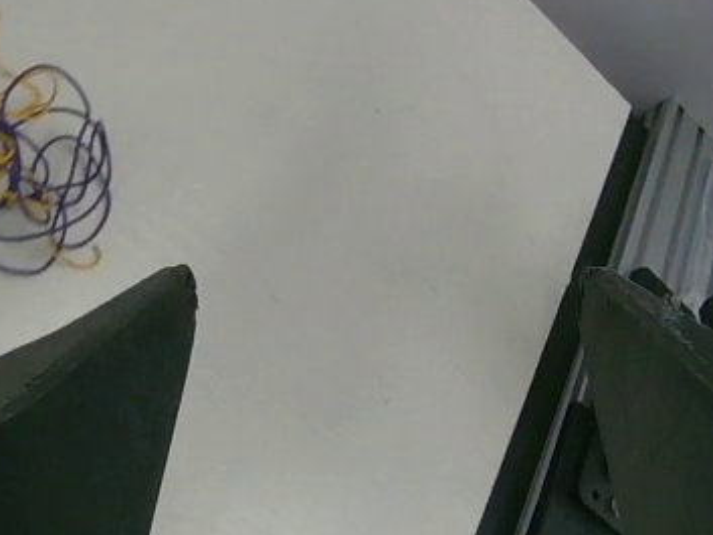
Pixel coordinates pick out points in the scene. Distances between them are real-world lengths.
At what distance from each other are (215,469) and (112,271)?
104mm

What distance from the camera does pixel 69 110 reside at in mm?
392

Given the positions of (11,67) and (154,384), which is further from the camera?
(11,67)

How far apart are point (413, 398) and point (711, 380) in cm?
36.8

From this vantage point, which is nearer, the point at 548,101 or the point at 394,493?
the point at 394,493

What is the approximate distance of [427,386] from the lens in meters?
0.462

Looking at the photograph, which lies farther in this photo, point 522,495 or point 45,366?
point 522,495

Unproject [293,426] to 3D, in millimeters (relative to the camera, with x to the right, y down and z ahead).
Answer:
(-31, 79, 408)

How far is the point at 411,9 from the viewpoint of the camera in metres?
0.558

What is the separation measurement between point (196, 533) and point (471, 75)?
1.199 feet

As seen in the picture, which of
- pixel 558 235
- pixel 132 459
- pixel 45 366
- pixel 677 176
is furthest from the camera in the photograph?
pixel 677 176

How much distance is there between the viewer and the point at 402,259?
0.482 m

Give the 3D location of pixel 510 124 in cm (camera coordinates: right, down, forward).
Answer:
(11.4, -10.6, 57.8)

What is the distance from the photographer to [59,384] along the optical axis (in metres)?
0.095

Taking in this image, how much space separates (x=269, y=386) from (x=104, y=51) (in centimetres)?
19.5

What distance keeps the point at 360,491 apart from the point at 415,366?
79mm

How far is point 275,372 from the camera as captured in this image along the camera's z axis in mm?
412

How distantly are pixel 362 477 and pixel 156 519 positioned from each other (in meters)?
0.109

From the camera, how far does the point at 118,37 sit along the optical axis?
1.379ft

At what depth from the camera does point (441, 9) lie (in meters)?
0.577

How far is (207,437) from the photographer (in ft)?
1.253

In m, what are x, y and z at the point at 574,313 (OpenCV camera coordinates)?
(0.153, 0.032, 0.555)

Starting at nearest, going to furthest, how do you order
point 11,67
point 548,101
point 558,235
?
1. point 11,67
2. point 558,235
3. point 548,101
